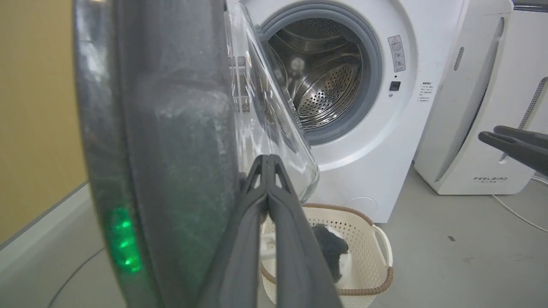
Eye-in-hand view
(1) Determine whether the spot at pixel [425, 232] is located at a distance greater than 1 m from the camera. Answer yes or no.
Solution: no
(2) For the log: distance between the spot at pixel [466, 201] and the spot at pixel [373, 37] in m? Use a full sentence.
Solution: The distance of the spot at pixel [466, 201] from the spot at pixel [373, 37] is about 0.832 m.
(3) Which of the spot at pixel [466, 201] or the spot at pixel [344, 237] is the shorter distance from the camera? Use a full sentence.
Solution: Checking the spot at pixel [466, 201] against the spot at pixel [344, 237], the one with less depth is the spot at pixel [344, 237].
(4) When you look at this photo, can you tell me which of the two, the spot at pixel [43, 107] or the spot at pixel [373, 37], is positioned farther away from the camera that took it? Use a full sentence.
Solution: Ranking the spot at pixel [43, 107] and the spot at pixel [373, 37] by depth, the farther comes out as the spot at pixel [43, 107].
(5) Not the pixel distance, the real one: how far is the spot at pixel [451, 37] from the spot at pixel [377, 32] in m? Use a full sentence.
Solution: Between the spot at pixel [451, 37] and the spot at pixel [377, 32], the distance is 0.157 m.
(6) Would the spot at pixel [377, 32] be more than 0.9 m from the camera in this shot? Answer yes or no.
Solution: no
